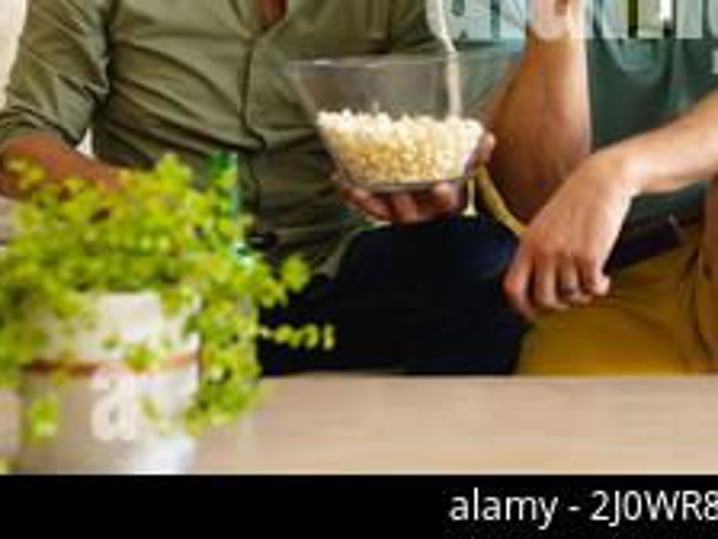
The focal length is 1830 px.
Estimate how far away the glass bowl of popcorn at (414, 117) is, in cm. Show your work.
Edges: (288, 76), (514, 57)
Real size ≈ 20.5 cm
Size in pixels = √((514 - 288)² + (76 - 57)²) = 227 px
Depth = focal length × real size / size in pixels = 1830 × 20.5 / 227 = 165.3 cm
